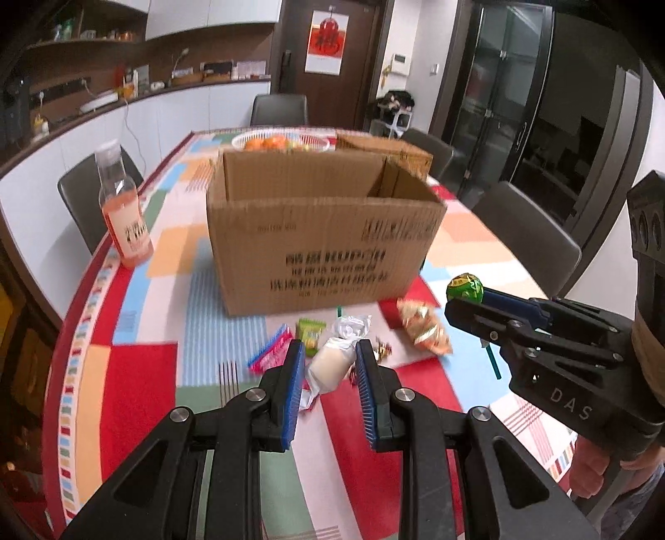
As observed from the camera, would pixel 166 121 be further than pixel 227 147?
Yes

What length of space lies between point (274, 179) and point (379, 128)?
2228mm

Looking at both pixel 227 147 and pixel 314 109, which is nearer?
pixel 227 147

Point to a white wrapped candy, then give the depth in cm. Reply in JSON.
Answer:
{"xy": [331, 366], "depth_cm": 11.5}

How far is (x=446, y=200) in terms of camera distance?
0.628 metres

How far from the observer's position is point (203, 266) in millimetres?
339

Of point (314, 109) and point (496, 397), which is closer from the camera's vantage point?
point (496, 397)

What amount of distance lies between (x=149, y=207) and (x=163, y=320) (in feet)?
1.024

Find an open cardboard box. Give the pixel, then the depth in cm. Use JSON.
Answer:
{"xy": [324, 233], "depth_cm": 22.3}

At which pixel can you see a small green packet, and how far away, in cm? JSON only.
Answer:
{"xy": [310, 335], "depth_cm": 27.0}

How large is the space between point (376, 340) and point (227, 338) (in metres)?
0.171

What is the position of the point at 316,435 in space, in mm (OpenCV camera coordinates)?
(-12, 143, 207)

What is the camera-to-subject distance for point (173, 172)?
0.565 meters

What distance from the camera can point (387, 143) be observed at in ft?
2.092

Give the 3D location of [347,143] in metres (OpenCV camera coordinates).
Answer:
(0.046, -0.358, 0.590)

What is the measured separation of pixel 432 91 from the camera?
1522 millimetres

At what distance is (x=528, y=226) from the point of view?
0.546 m

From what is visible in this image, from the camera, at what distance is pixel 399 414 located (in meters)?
0.072

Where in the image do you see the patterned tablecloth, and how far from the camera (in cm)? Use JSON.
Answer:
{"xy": [137, 353], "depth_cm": 22.7}

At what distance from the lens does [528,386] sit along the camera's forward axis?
0.228 ft

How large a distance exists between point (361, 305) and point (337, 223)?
13.9cm
